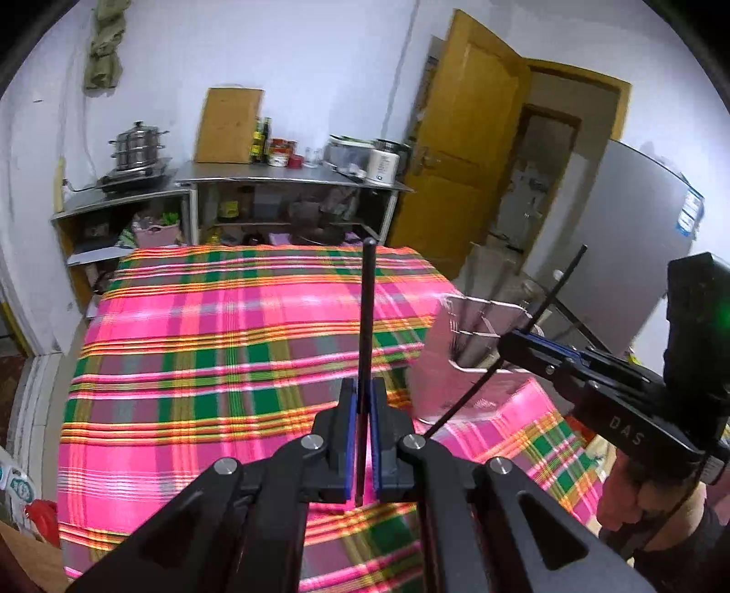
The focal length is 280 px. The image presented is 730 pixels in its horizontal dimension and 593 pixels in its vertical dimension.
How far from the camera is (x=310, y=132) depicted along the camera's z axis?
4.454ft

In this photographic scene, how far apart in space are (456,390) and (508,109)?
2.01 metres

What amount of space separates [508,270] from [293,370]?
289.3 centimetres

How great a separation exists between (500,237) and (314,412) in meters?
3.84

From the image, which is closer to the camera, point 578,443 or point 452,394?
point 452,394

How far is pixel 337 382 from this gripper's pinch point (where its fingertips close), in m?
0.24

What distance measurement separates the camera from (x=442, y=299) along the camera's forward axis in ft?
1.06

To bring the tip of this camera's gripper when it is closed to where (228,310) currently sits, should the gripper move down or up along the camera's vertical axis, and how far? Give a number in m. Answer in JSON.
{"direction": "up", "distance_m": 0.040}

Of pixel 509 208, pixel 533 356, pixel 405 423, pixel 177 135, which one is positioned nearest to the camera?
pixel 405 423

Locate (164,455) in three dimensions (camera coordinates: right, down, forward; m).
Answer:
(-0.212, 0.154, 0.220)

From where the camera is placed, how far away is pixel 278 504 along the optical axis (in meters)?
0.05

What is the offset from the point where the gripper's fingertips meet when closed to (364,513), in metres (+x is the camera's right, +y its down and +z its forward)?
(0.004, 0.169, 0.105)

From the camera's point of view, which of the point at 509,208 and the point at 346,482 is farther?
the point at 509,208

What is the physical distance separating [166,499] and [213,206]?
1442 millimetres

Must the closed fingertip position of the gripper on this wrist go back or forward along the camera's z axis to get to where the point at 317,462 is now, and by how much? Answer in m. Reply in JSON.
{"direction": "back", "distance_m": 0.056}

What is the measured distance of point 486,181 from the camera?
5.600ft

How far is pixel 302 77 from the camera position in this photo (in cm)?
111.4

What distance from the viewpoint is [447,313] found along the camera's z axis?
1.004 feet

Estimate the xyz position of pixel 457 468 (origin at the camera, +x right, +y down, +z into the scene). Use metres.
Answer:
(0.027, 0.043, 0.066)

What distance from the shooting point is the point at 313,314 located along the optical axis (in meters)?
0.45

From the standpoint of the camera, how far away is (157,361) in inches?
12.04

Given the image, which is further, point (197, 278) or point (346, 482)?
point (197, 278)

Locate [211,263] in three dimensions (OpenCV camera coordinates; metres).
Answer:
(-0.305, -0.103, 0.512)

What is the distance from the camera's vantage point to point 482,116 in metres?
1.32

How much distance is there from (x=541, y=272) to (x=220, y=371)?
3.12 metres

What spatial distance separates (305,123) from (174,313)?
1425 millimetres

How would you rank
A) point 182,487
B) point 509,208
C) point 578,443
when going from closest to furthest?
point 182,487, point 578,443, point 509,208
